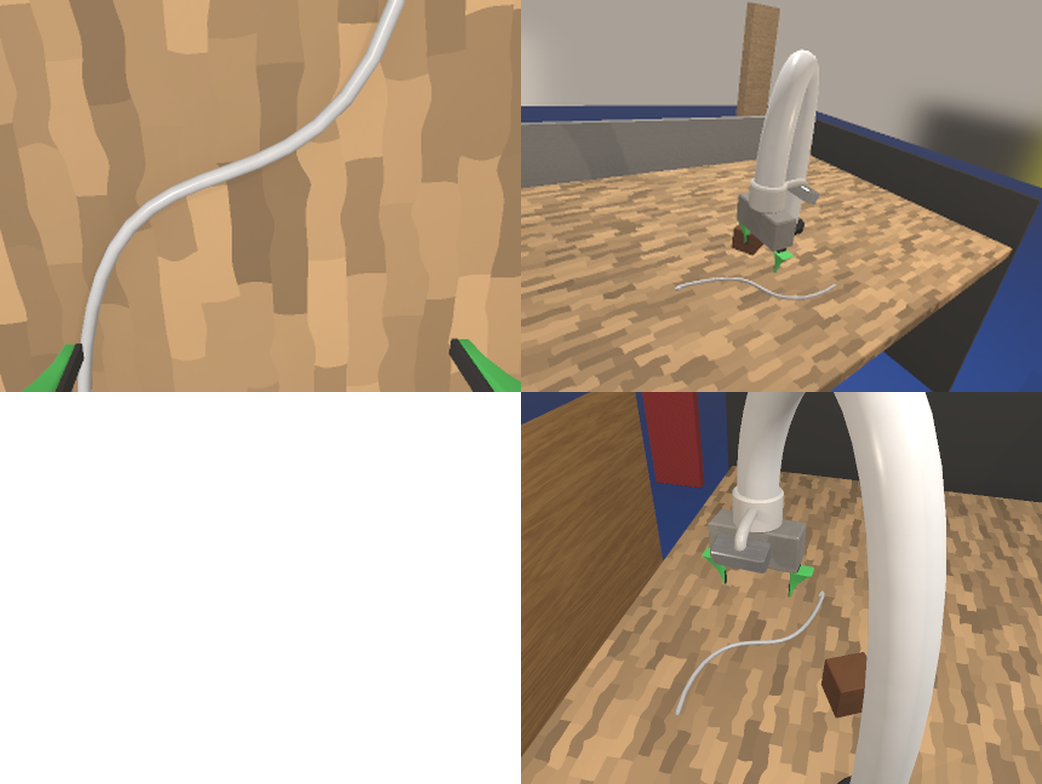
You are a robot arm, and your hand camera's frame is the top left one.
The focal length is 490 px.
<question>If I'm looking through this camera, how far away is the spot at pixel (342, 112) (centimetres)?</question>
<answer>20.1 centimetres</answer>
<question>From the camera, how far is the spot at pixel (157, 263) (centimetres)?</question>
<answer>22.3 centimetres</answer>
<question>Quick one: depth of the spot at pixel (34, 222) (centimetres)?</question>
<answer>21.2 centimetres</answer>
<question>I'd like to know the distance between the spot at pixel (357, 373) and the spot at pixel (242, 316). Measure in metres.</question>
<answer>0.066 metres</answer>
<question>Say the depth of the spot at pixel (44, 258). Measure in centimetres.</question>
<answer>21.9 centimetres</answer>
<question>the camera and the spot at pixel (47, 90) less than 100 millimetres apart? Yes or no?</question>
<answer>no</answer>
